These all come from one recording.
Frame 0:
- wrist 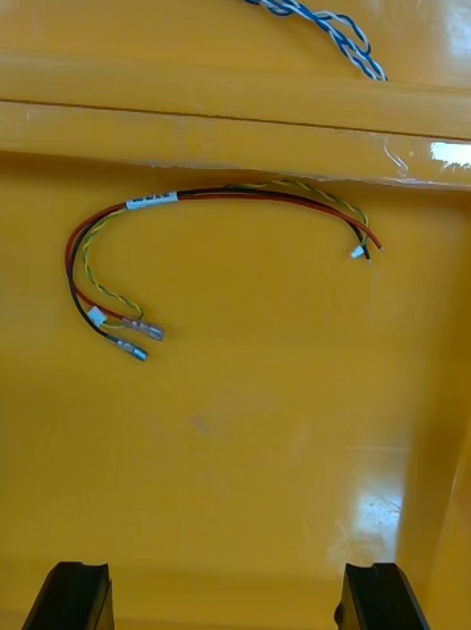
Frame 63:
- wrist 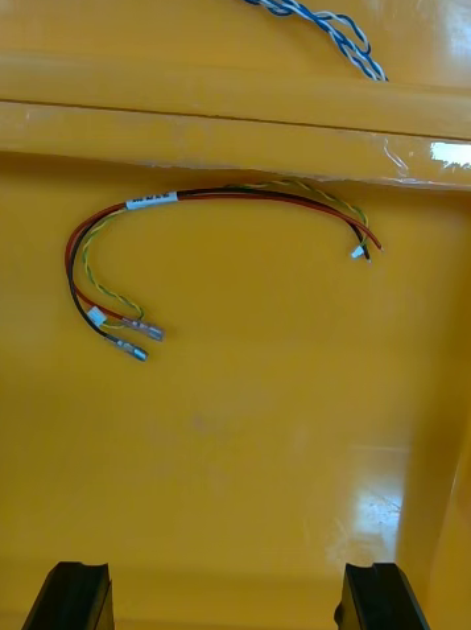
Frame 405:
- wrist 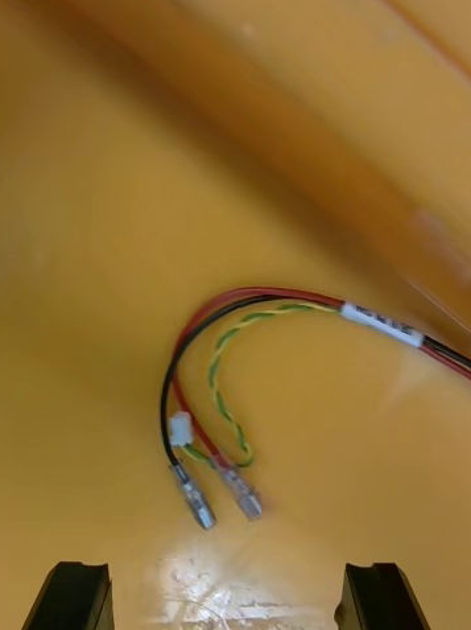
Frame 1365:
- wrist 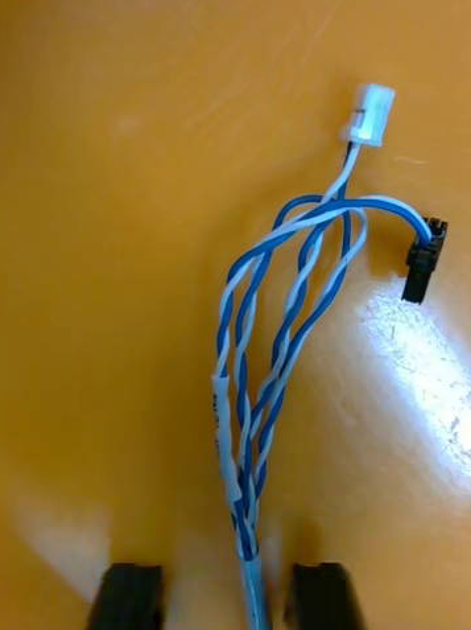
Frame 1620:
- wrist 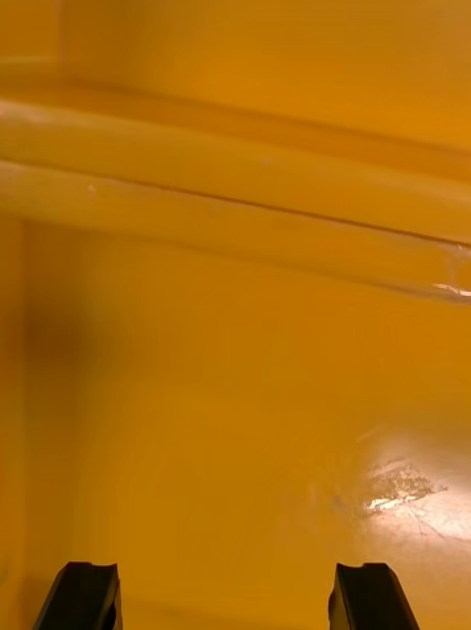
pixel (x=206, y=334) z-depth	225 millimeters.
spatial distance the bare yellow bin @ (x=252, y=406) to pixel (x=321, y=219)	119 millimeters.
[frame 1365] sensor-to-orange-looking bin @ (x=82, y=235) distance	86 millimeters.
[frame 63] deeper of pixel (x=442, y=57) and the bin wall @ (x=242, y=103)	Pixel (x=442, y=57).
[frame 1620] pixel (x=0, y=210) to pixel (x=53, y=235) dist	73 millimeters.
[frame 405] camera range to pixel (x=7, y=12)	124 millimeters.
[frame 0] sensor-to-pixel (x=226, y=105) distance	170 millimeters.
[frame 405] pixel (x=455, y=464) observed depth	153 millimeters.
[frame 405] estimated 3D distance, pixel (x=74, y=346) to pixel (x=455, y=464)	115 millimeters.
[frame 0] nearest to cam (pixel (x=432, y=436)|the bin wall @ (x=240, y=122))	The bin wall @ (x=240, y=122).
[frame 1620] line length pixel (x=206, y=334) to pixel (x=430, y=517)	143 millimeters.
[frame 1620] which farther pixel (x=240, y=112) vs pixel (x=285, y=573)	Pixel (x=285, y=573).
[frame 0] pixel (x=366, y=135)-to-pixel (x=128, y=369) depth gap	90 millimeters.
